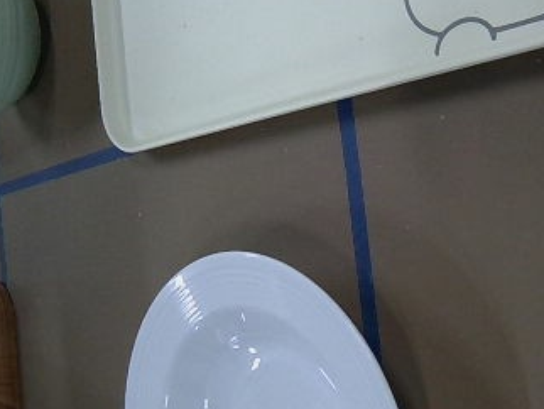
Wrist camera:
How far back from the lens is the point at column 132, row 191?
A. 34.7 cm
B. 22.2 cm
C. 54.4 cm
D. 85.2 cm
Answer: C.
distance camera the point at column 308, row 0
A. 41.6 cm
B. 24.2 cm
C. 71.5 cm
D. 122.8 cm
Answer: A.
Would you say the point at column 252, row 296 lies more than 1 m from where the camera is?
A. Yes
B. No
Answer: B.
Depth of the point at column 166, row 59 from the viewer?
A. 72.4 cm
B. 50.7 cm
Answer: B.
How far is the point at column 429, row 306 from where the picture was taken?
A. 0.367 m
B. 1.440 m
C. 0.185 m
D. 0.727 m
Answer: A.
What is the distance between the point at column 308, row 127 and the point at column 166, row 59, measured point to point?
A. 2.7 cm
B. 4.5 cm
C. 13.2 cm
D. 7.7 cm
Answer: C.
